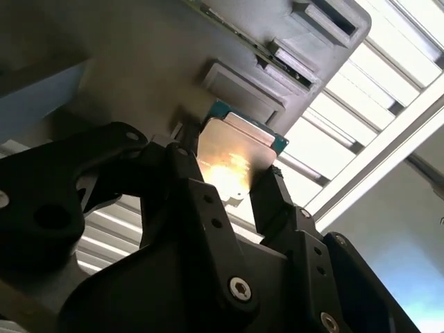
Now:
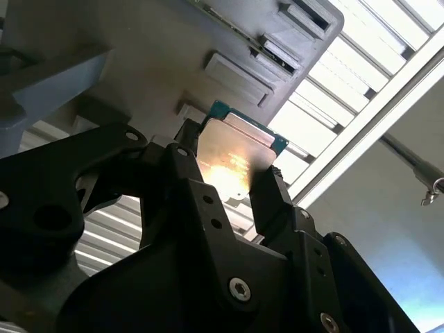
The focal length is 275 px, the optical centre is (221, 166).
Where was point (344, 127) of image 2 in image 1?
[364, 147]
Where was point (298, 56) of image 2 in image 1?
[314, 66]
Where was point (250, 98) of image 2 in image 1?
[256, 114]
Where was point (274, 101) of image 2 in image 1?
[285, 118]
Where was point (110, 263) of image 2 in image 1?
hidden
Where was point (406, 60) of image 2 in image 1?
[442, 70]
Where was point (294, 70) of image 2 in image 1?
[311, 84]
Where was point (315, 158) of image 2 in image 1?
[329, 180]
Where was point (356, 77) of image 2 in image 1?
[381, 90]
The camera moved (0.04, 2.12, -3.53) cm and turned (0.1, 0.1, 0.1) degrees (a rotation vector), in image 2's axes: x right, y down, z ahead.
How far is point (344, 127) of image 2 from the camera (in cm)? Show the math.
Match in image 1: (364, 147)
Lens distortion: small
With the camera's turn undone = (364, 147) rotated by (-0.1, -0.1, -0.1) degrees = (363, 147)
Parallax in y = 147 - 127 = 20 px
Pixels from centre = 147 - 166 = -19 px
Depth = (focal length * move down - pixels from centre * move ahead) / parallax = (275 * 2.12 - (-19) * (-3.53)) / 20 = (583 - 67.07) / 20 = 515.93 / 20 = 25.8 cm
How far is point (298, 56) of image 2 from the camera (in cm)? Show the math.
Match in image 1: (314, 66)
Lens distortion: small
With the camera's turn undone = (314, 66) rotated by (-0.1, -0.1, -0.1) degrees = (313, 66)
Parallax in x = 313 - 298 = 15 px
Pixels from centre = 313 - 221 = 92 px
Depth = (focal length * move right - pixels from centre * move ahead) / parallax = (275 * 0.04 - 92 * (-3.53)) / 15 = (11 - (-324.76)) / 15 = 335.76 / 15 = 22.4 cm
